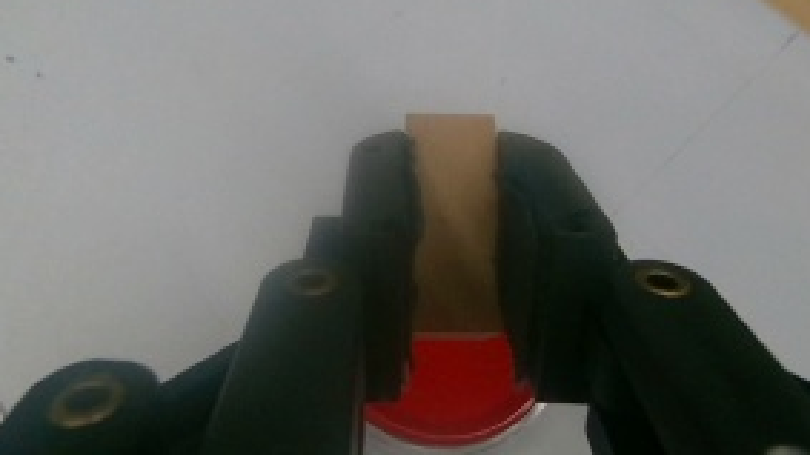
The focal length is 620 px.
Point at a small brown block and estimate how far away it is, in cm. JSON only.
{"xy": [453, 138], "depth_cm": 10.5}
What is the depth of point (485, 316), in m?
0.10
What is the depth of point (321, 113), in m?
0.23
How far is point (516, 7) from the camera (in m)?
0.28
